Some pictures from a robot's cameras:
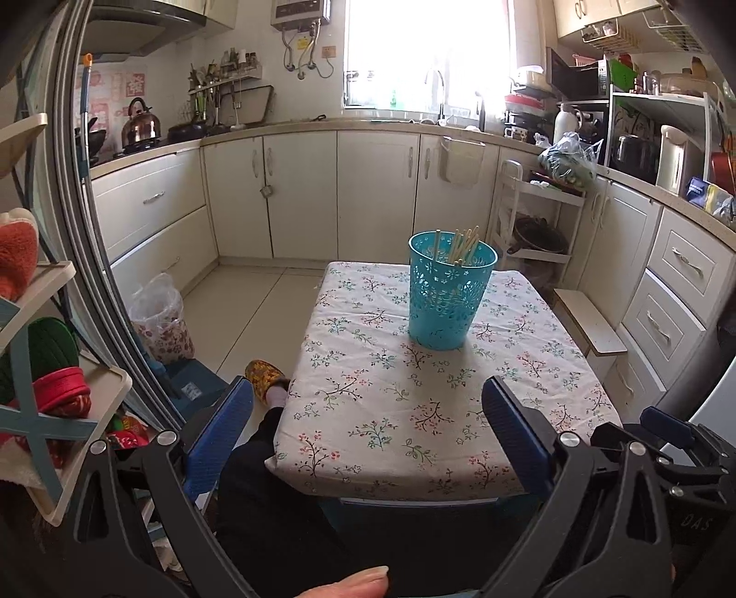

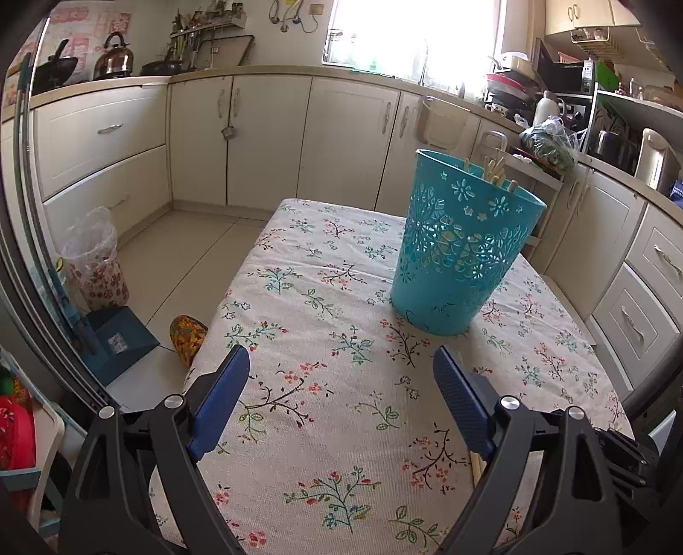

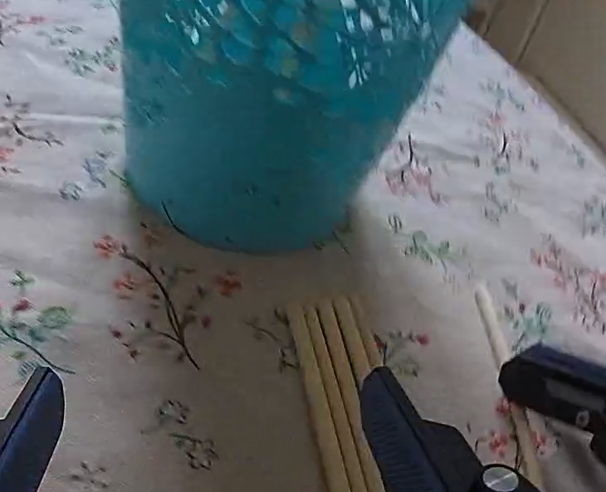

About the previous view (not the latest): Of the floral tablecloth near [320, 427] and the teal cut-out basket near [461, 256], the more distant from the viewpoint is the teal cut-out basket.
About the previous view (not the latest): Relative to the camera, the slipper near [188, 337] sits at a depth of 57 centimetres.
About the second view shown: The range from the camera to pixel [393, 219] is 46 centimetres.
